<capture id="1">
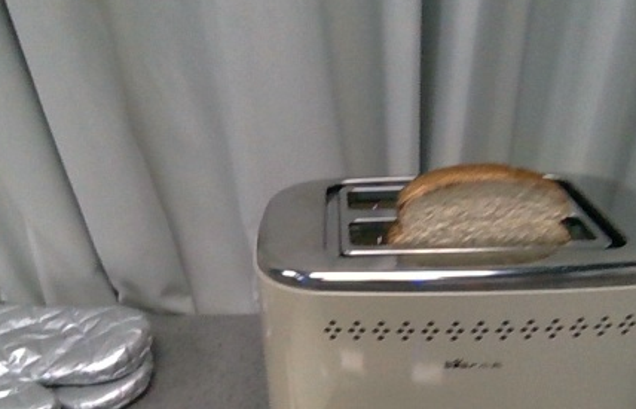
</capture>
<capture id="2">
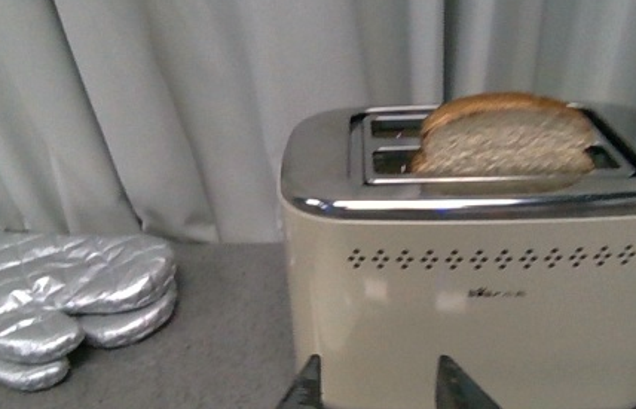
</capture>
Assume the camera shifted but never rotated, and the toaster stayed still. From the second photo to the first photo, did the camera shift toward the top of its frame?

yes

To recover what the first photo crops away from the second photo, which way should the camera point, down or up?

down

